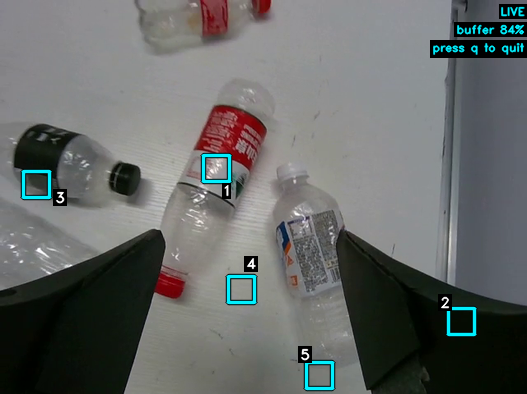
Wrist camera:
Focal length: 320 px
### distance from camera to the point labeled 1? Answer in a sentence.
Along the camera's viewing axis, the point labeled 1 is 30.0 cm out.

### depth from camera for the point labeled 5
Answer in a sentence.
The z-distance from the camera to the point labeled 5 is 33.1 cm.

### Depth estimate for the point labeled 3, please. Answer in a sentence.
In camera coordinates, the point labeled 3 has a depth of 30.4 cm.

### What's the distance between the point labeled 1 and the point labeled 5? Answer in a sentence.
In the real scene, the point labeled 1 and the point labeled 5 are separated by 23.6 cm, point to point.

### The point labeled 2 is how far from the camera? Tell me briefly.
The point labeled 2 sits 5.7 cm from the camera.

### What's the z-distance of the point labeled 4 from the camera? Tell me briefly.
The point labeled 4 sits 34.0 cm from the camera.

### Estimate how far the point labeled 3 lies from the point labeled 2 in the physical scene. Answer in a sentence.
The distance separating the point labeled 2 and the point labeled 3 is roughly 35.5 cm.

